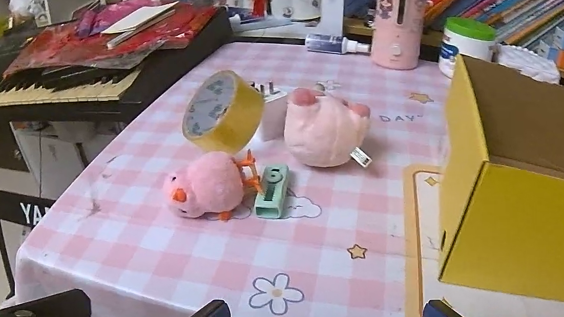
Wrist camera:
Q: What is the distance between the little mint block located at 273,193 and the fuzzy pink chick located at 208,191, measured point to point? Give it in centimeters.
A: 5.9cm
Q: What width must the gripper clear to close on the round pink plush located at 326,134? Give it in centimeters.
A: 8.3cm
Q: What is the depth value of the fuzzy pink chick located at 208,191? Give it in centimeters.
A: 31.0cm
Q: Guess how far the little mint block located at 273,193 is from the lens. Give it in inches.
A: 13.4in
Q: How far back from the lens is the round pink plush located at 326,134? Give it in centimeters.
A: 34.9cm
